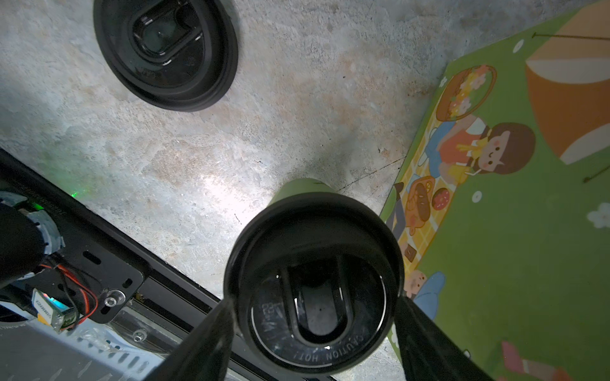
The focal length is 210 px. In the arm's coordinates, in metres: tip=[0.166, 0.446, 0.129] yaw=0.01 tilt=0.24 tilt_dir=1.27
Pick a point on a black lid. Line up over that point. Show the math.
Black lid: at (327, 273)
Going straight down, the gripper lands at: (311, 310)
Gap right in the image ~ 0.006 m
Gap up in the image ~ 0.020 m
Image right, in the arm's axes = (cos(yaw), sin(yaw)) = (cos(0.01), sin(0.01)) = (1.000, 0.010)
Image up, in the arm's axes = (-sin(yaw), cos(yaw)) = (-0.010, 1.000)
Move = gap right * image right + gap up * image up = 0.006 * (1.000, 0.010) + 0.020 * (-0.010, 1.000) = (0.006, 0.020) m
Target = tip + move = (0.166, 0.446) + (0.006, 0.020) = (0.172, 0.466) m
Length of the move = sqrt(0.006**2 + 0.020**2) = 0.021 m
Already lined up (within 0.02 m)? 0.021 >= 0.02, so no
